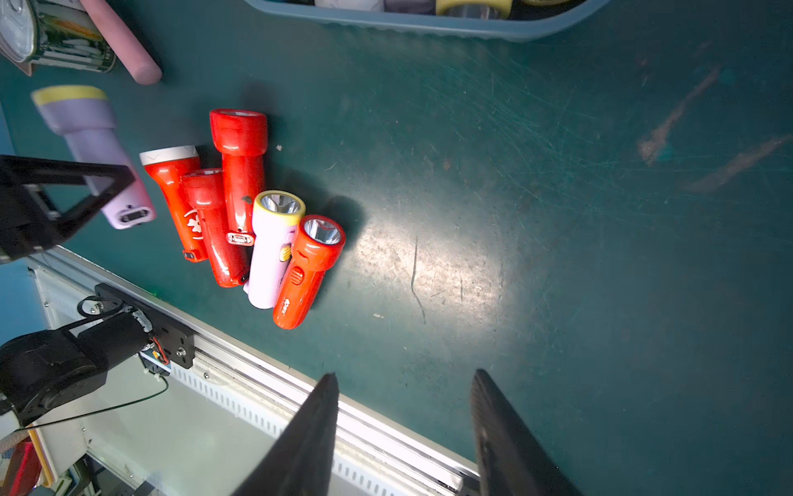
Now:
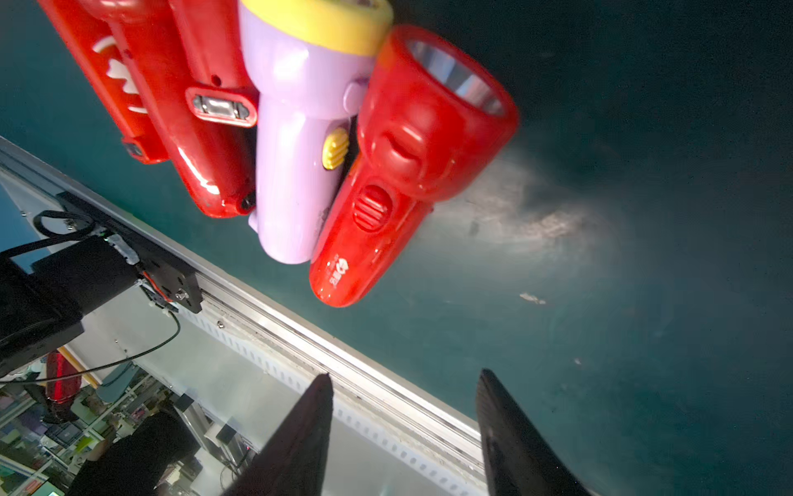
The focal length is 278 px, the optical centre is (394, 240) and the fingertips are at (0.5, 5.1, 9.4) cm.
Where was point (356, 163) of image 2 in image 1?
[292, 258]
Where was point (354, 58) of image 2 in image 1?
[290, 226]
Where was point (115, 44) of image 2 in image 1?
[194, 213]
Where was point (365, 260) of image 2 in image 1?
[297, 299]
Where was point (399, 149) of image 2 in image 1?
[303, 256]
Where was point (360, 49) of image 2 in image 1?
[292, 224]
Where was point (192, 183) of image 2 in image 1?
[217, 270]
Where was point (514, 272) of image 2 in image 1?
[368, 303]
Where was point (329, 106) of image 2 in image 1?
[282, 240]
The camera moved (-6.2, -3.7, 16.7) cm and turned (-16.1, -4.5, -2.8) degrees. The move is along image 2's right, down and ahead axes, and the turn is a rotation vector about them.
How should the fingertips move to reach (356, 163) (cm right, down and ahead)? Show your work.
Same point in image 1: (292, 258)
Lens distortion: small
Corrected for the turn = (292, 258) rotated by (16.1, 4.5, 2.8) degrees = (315, 175)
Parallax in x = 315 - 356 = -41 px
Pixels from centre = 315 - 394 = -79 px
Depth = (focal length * move right - pixels from centre * move ahead) / parallax = (278 * (-6.2) - (-79) * 16.7) / (-41) = (-1723.6 - (-1319.3)) / (-41) = -404.3 / (-41) = 9.9 cm
Right of the camera ≈ -1.3 cm
Down from the camera ≈ -2.5 cm
Offset = (right, down, depth) - fingertips = (-1.3, -2.5, 9.9) - (0.5, 5.1, 9.4) = (-1.8, -7.6, 0.5) cm
Would the fingertips close on that exact spot? no
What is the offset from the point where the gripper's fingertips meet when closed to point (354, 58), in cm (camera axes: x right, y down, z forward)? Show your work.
Same point in image 1: (290, 226)
Lens distortion: small, but non-square pixels can throw off triangulation
Depth ≈ 8.4 cm
Right of the camera ≈ -1.2 cm
Down from the camera ≈ -5.1 cm
Offset = (right, down, depth) - fingertips = (-1.2, -5.1, 8.4) - (0.5, 5.1, 9.4) = (-1.7, -10.2, -1.0) cm
Would the fingertips close on that exact spot? no
